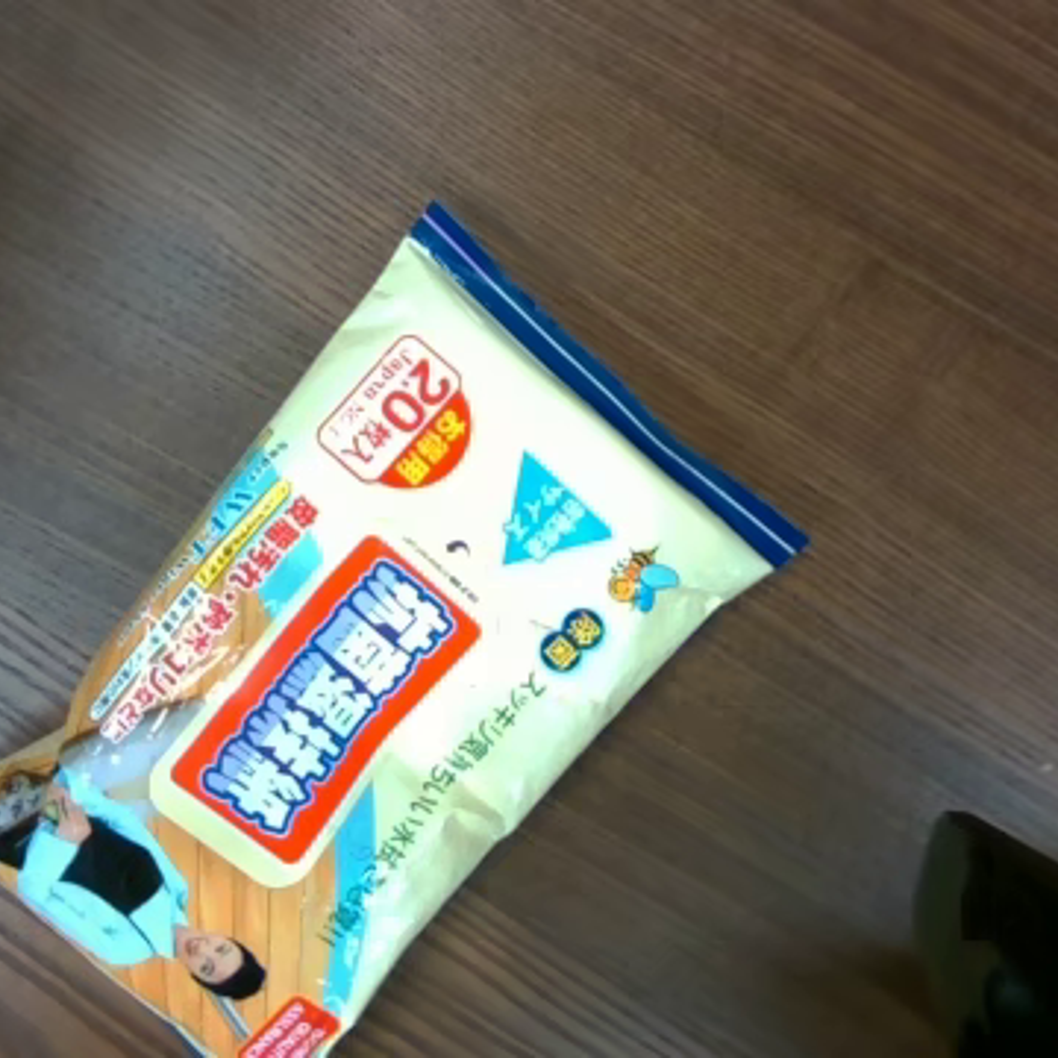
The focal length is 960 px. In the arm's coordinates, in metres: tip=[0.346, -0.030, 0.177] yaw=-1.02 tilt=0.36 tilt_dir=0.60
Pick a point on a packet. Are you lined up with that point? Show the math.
Packet: at (412, 633)
Where the gripper would land: (445, 599)
Error right in the image ≈ -0.008 m
Error up in the image ≈ -0.009 m
Image right, in the arm's axes = (cos(yaw), sin(yaw)) = (cos(-1.02), sin(-1.02)) = (0.523, -0.852)
Image up, in the arm's axes = (-sin(yaw), cos(yaw)) = (0.852, 0.523)
Move = error right * image right + error up * image up = -0.008 * (0.523, -0.852) + (-0.009) * (0.852, 0.523) = (-0.012, 0.002) m
Goal = tip + move = (0.346, -0.030) + (-0.012, 0.002) = (0.334, -0.028) m
Length of the move = sqrt((-0.012)^2 + 0.002^2) = 0.012 m
Lined up (within 0.02 m)? 0.012 < 0.02, so yes
